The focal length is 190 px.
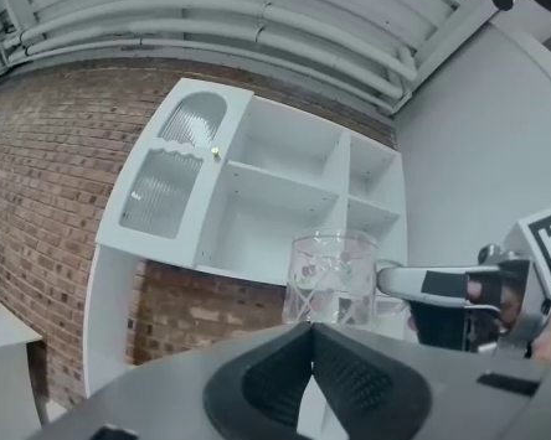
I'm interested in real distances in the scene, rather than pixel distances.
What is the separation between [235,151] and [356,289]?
65.7 cm

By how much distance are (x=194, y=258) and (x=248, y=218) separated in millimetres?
349

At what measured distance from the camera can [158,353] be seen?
63.0 centimetres

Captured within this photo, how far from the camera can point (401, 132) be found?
120.5cm

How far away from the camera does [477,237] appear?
54.6cm

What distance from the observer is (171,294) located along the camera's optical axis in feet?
2.340

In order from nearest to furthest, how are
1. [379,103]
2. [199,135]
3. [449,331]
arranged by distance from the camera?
[449,331], [199,135], [379,103]

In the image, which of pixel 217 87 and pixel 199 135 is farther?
pixel 217 87

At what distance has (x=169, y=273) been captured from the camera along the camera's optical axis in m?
0.735

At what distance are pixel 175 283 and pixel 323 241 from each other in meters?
0.780

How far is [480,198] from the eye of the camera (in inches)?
21.78

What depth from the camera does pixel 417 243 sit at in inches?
35.10

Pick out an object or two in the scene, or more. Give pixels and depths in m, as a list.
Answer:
- cup (329, 280): 0.129 m

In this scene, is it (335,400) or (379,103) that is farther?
(379,103)

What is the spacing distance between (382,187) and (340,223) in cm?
41.8

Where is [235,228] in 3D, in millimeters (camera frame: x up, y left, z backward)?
(-34, 163, -763)

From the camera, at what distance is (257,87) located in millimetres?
1122

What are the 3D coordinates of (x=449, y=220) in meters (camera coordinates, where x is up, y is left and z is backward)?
(0.012, -0.887, -0.711)
